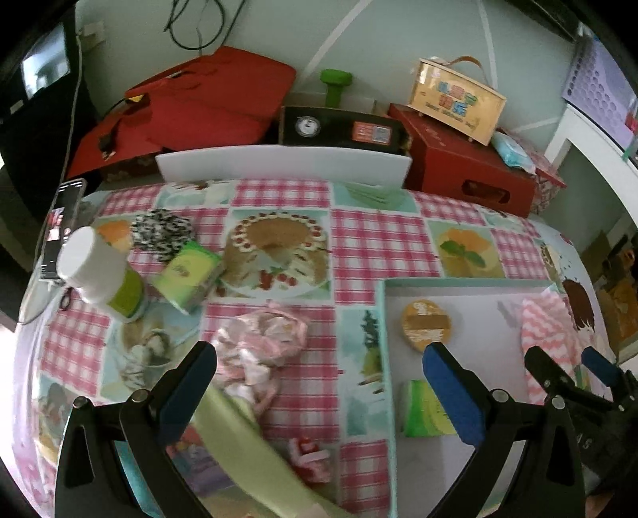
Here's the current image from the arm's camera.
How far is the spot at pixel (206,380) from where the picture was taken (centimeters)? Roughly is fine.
9 centimeters
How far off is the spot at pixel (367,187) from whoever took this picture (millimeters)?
320 millimeters
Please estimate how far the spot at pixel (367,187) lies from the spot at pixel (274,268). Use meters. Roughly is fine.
0.18 meters
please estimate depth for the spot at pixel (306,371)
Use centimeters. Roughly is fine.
19 centimeters
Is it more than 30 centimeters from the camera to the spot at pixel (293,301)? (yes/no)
no
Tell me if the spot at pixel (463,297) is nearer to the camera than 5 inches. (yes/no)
no
